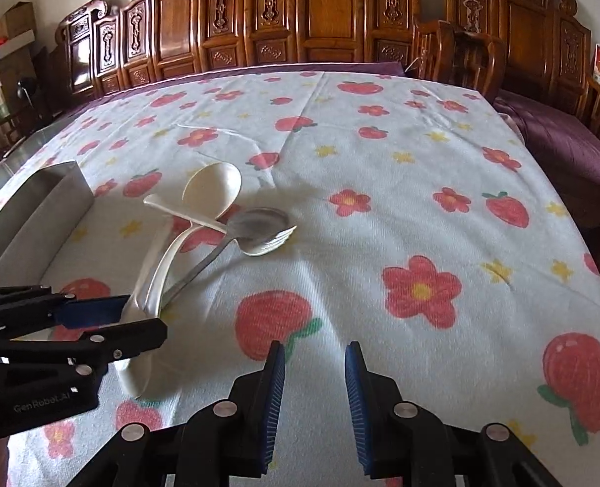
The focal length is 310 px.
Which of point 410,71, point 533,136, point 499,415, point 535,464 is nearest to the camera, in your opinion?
point 535,464

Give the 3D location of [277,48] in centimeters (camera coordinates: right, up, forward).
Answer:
(-9.9, 80.8, 107.4)

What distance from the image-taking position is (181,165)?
32.4cm

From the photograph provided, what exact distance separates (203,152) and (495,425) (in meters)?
0.361

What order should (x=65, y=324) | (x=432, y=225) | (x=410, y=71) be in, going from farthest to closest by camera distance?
(x=410, y=71) > (x=432, y=225) > (x=65, y=324)

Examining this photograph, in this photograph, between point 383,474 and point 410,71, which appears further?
point 410,71

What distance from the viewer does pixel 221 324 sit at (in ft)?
0.591

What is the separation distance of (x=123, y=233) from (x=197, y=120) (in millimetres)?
245

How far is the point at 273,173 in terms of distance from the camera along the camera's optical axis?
29.0 centimetres

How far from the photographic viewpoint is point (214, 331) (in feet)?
0.581

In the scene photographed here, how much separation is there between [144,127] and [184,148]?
0.550 feet

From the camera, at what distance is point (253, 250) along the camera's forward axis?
218 millimetres

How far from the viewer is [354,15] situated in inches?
36.64

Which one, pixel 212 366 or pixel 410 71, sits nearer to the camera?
pixel 212 366

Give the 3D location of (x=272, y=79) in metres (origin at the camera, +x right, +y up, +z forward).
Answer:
(-0.057, 0.327, 0.543)

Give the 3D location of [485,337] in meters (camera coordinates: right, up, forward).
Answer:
(0.115, -0.056, 0.157)

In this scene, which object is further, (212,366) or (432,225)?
(432,225)

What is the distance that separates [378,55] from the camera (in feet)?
3.304

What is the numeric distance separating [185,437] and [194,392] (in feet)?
0.320

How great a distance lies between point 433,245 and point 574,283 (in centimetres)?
13.5

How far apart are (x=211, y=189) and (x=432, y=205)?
188 millimetres

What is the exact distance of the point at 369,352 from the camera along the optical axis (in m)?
0.160

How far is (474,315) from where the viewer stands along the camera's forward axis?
169mm
